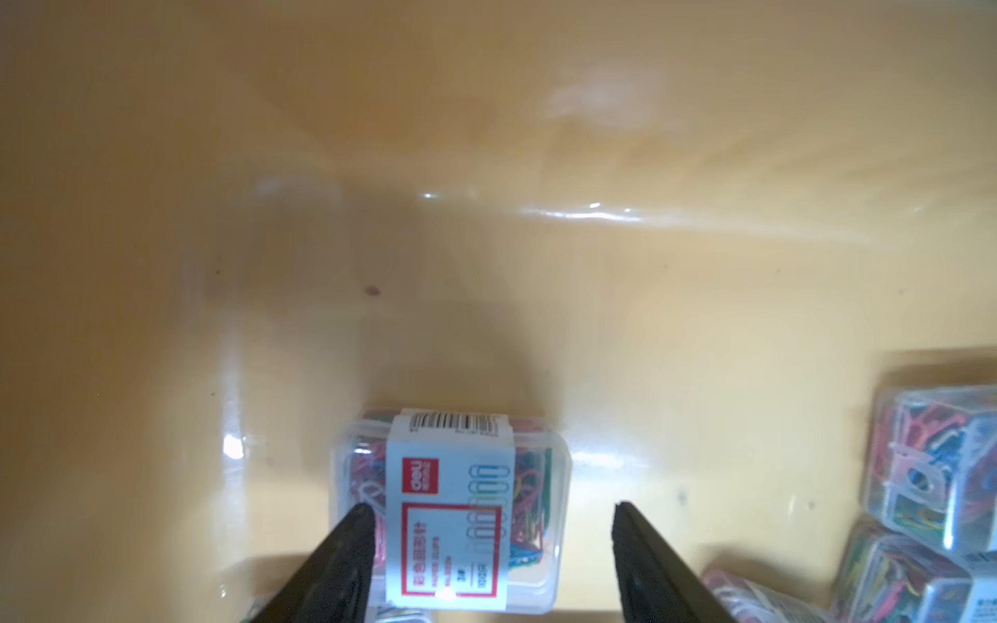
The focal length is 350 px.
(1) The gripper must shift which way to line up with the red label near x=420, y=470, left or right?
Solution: left
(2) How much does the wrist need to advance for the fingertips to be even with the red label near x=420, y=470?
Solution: 0.007 m
